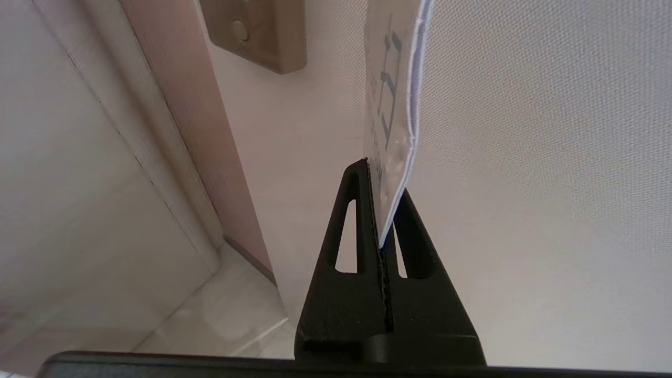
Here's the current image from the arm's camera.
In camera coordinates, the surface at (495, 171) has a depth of 0.18 m.
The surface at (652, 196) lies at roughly 0.15 m from the camera.
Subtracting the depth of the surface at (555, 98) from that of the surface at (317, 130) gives 0.11 m.
